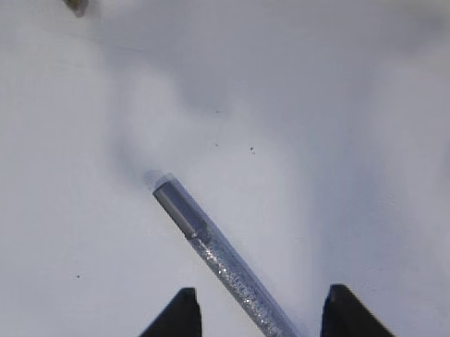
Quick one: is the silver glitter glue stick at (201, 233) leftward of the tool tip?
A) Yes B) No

A

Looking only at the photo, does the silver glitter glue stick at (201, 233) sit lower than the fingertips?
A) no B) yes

A

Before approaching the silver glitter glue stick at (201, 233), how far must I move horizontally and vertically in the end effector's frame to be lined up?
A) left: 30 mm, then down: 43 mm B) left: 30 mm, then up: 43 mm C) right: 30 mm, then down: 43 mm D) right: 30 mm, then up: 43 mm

A

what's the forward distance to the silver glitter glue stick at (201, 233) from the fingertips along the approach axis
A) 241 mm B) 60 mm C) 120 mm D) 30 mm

C

